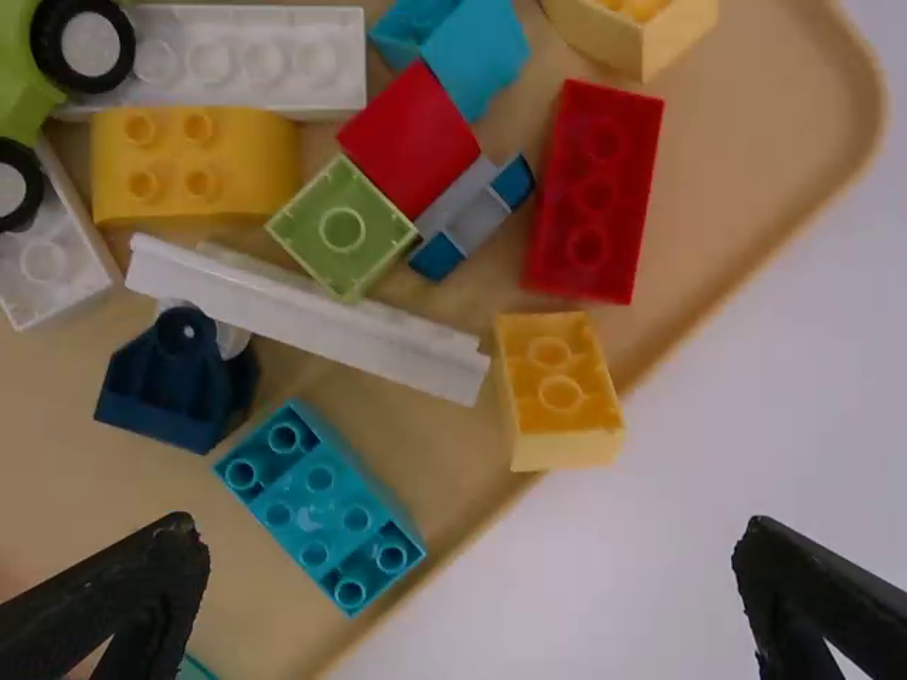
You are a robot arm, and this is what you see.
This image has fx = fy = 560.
(1) Which of the small yellow block at x=559, y=394 or the rounded yellow block at x=194, y=160 leaves more empty space between itself and the top of the image?
[A] the rounded yellow block [B] the small yellow block
Solution: B
(2) If the photo were flipped vertically, which side would the long white bar be on, left or right?
[A] right [B] left
Solution: B
(3) To help a person at the camera spot the red block at x=595, y=191, should I tell them it's left or right of the long white bar?
[A] right [B] left
Solution: A
(4) A hand sweeping in sideways from the left side of the frame would come level with which one first, the long white brick at x=240, y=61 or the red block at x=595, y=191?
[A] the long white brick [B] the red block
Solution: A
(5) From the camera's view, to catch the small yellow block at x=559, y=394 before it topples sideways into the light green block at x=342, y=225, put the support on its left or right side?
[A] right [B] left
Solution: B
(6) Viewed from the camera, which direction does the teal block at x=319, y=507 move if it trades places with the small yellow block at x=559, y=394: left or right?
[A] right [B] left
Solution: A
